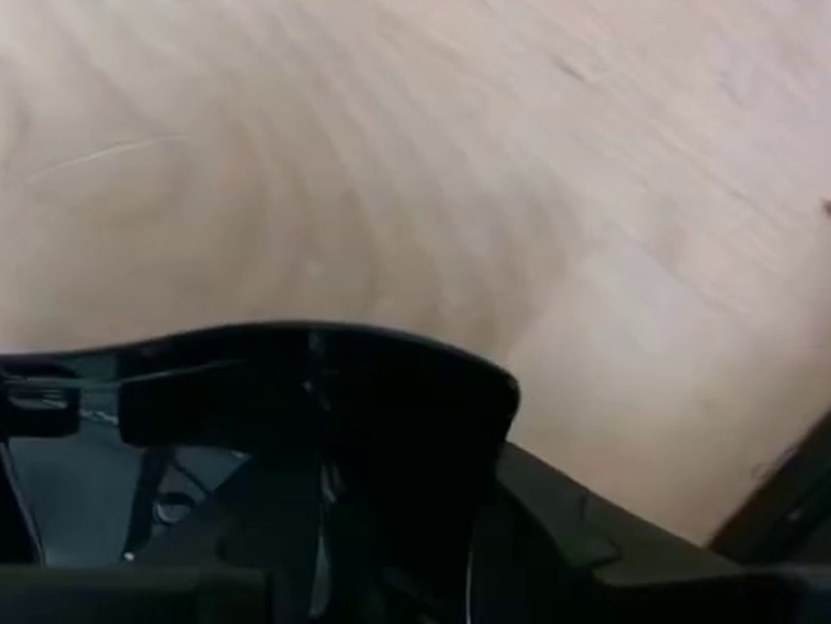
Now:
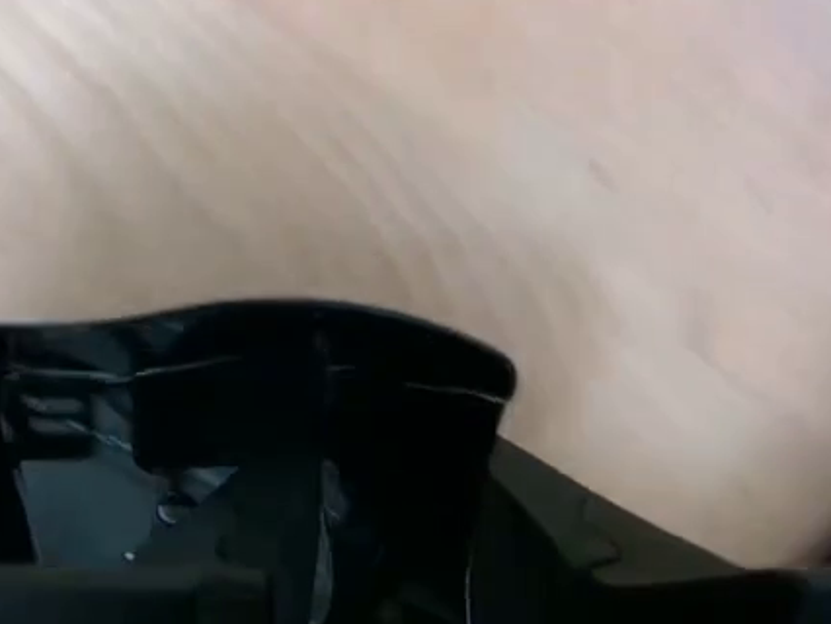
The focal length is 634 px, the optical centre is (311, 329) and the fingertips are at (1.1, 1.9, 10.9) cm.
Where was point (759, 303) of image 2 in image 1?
[732, 211]
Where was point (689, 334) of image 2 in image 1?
[655, 243]
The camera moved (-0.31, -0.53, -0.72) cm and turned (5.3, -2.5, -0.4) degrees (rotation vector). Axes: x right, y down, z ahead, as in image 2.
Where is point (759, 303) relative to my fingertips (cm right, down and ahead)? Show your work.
Same point in image 1: (732, 211)
Lens distortion: small
With the camera's turn undone = (732, 211) rotated by (-5.3, 2.5, 0.4) degrees = (768, 271)
Parallax in y = 271 - 303 = -32 px
Pixels from centre = 271 - 329 = -58 px
Depth = (focal length * move down - pixels from centre * move ahead) / parallax = (634 * (-0.53) - (-58) * (-0.72)) / (-32) = (-336.02 - 41.76) / (-32) = -377.78 / (-32) = 11.8 cm
Right of the camera = (x - centre x) * depth / focal length = (759 - 311) * 11.8 / 634 = 8.3 cm
Down from the camera = (y - centre y) * depth / focal length = (303 - 329) * 11.8 / 634 = -0.5 cm
From the fingertips = (right, down, depth) - fingertips = (8.3, -0.5, 11.8) - (1.1, 1.9, 10.9) = (7.2, -2.4, 0.9) cm
Between the fingers? no
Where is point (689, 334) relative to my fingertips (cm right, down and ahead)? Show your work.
Same point in image 1: (655, 243)
Lens distortion: small
With the camera's turn undone = (655, 243) rotated by (-5.3, 2.5, 0.4) degrees = (689, 303)
Parallax in y = 303 - 334 = -31 px
Pixels from centre = 303 - 329 = -26 px
Depth = (focal length * move down - pixels from centre * move ahead) / parallax = (634 * (-0.53) - (-26) * (-0.72)) / (-31) = (-336.02 - 18.72) / (-31) = -354.74 / (-31) = 11.4 cm
Right of the camera = (x - centre x) * depth / focal length = (689 - 311) * 11.4 / 634 = 6.8 cm
Down from the camera = (y - centre y) * depth / focal length = (334 - 329) * 11.4 / 634 = 0.1 cm
From the fingertips = (right, down, depth) - fingertips = (6.8, 0.1, 11.4) - (1.1, 1.9, 10.9) = (5.7, -1.8, 0.5) cm
Between the fingers? no
